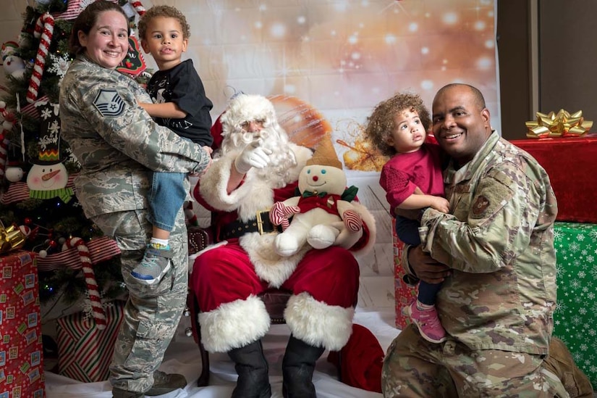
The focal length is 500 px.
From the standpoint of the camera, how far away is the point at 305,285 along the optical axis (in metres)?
2.19

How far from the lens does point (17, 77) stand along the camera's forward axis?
2.65 m

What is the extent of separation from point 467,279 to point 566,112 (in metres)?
1.19

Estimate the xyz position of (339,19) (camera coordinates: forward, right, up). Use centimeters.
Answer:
(325, 27, 117)

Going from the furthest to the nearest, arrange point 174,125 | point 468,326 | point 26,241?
point 26,241
point 174,125
point 468,326

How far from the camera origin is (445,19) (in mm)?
3209

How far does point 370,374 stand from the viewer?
231cm

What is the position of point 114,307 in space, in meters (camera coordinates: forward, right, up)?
(2.61, -0.97, -0.57)

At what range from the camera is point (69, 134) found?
6.06 feet

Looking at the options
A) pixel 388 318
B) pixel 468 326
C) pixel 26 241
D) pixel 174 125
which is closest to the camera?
pixel 468 326

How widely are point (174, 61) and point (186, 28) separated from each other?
0.18 metres

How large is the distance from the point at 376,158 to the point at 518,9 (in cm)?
147

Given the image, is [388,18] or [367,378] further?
[388,18]

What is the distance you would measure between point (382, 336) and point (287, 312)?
921mm

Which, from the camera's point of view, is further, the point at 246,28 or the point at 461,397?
the point at 246,28

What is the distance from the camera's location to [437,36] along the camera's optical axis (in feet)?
10.6

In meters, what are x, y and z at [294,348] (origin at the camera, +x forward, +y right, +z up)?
(2.16, -0.02, -0.65)

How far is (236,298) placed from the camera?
7.13ft

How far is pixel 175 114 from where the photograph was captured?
2.01 metres

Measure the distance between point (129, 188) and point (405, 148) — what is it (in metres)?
1.03

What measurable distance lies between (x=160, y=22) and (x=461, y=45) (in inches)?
78.8

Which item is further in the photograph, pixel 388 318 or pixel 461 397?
pixel 388 318

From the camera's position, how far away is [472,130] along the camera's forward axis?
1672 millimetres
